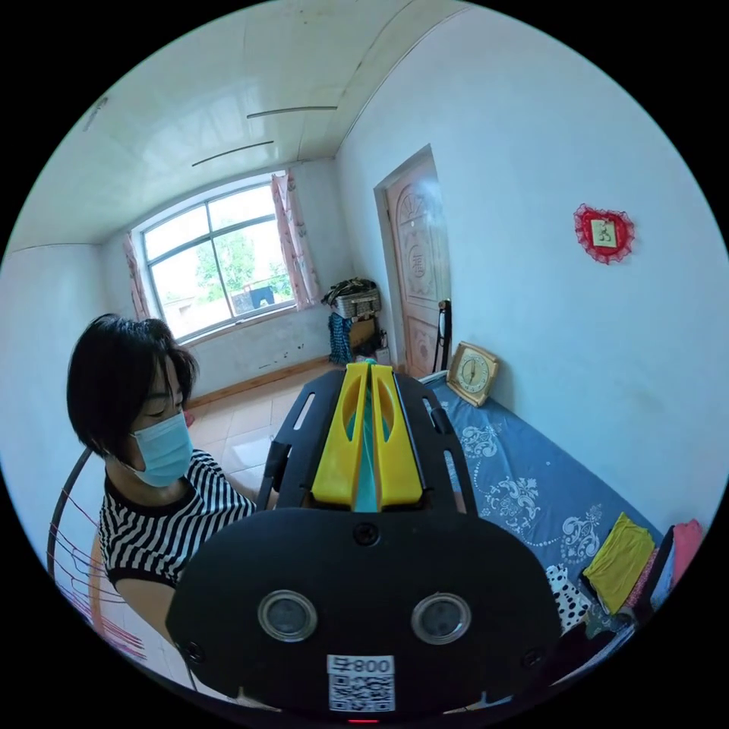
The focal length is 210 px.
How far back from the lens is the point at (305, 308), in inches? 127.9 in.
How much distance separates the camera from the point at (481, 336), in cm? 132.3 cm.
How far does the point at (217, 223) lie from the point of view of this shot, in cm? 242.8 cm.
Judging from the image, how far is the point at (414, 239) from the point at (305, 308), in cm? 204.9 cm.
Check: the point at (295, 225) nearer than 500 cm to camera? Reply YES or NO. YES.
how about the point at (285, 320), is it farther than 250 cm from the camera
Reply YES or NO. YES.
